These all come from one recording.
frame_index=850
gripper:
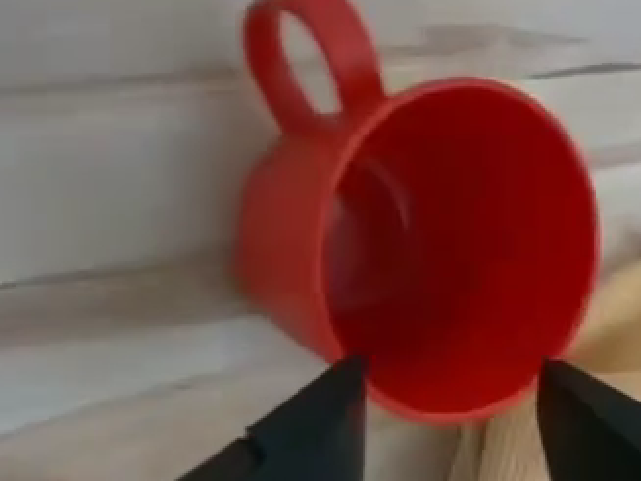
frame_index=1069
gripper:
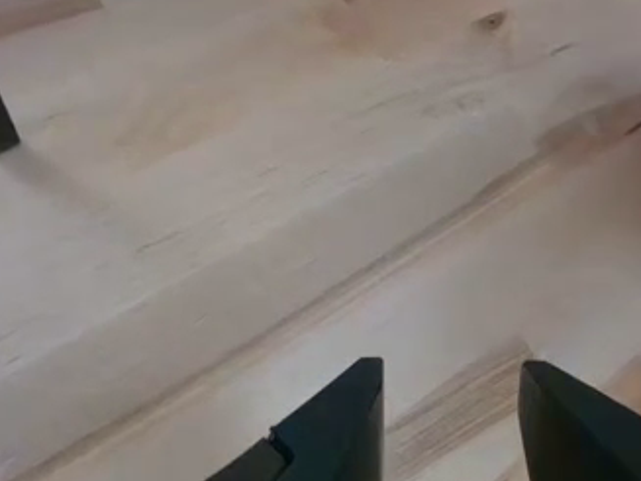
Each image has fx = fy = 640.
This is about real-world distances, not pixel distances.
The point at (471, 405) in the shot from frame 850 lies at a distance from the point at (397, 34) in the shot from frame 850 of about 0.15 meters.
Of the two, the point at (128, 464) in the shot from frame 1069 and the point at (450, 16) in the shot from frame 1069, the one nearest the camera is the point at (128, 464) in the shot from frame 1069.
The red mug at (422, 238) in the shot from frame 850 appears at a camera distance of 0.24 meters.
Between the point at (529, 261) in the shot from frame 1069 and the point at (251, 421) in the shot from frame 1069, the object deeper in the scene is the point at (529, 261) in the shot from frame 1069.
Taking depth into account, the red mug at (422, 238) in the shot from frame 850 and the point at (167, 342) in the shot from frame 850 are 0.10 meters apart.
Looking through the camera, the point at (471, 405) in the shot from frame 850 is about 0.17 meters away.
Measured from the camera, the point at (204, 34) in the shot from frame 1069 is 0.28 meters away.
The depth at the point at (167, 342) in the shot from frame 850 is 0.23 meters.
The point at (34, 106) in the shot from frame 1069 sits 0.26 meters from the camera.
